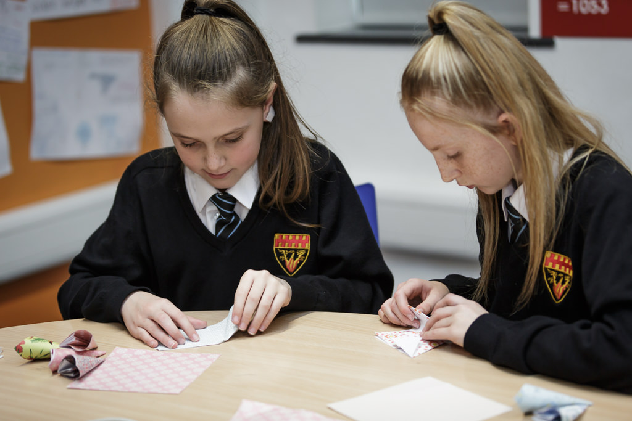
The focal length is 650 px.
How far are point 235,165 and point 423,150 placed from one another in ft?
5.17

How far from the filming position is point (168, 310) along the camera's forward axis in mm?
1165

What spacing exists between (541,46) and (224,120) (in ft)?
5.16

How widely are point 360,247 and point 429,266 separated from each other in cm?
156

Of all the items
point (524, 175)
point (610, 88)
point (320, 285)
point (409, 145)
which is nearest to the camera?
point (524, 175)

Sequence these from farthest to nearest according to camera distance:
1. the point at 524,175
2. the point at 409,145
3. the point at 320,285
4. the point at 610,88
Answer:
the point at 409,145 → the point at 610,88 → the point at 320,285 → the point at 524,175

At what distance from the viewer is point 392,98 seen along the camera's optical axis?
9.03 feet

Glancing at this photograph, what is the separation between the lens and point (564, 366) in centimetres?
90

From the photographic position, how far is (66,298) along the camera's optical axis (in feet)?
4.44

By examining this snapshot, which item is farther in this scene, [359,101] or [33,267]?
[359,101]

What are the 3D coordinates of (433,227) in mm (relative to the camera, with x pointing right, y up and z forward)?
(491, -72, 2723)

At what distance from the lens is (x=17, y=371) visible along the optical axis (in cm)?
106

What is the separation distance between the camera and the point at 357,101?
2.85 metres

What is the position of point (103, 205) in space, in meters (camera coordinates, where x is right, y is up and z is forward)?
(-0.87, 0.02, 2.68)

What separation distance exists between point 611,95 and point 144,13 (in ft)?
6.43

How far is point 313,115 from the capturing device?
9.84ft

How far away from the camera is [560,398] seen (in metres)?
0.84

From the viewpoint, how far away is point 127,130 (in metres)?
2.82

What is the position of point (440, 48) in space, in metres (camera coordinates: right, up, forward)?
(0.20, 0.26, 1.05)

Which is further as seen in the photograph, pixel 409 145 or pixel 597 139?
pixel 409 145

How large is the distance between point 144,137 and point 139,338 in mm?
1903

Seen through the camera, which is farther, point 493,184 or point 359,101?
point 359,101

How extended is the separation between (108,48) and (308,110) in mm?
906
